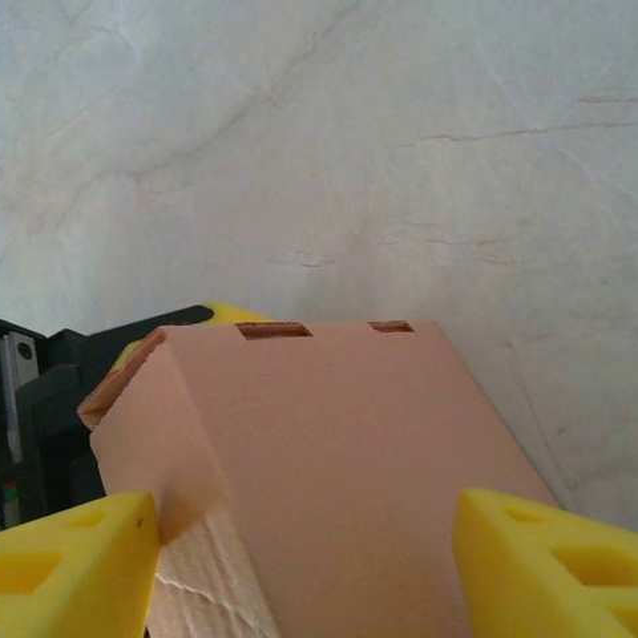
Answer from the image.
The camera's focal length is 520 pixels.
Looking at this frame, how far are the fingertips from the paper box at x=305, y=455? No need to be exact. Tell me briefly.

Approximately 1 cm.

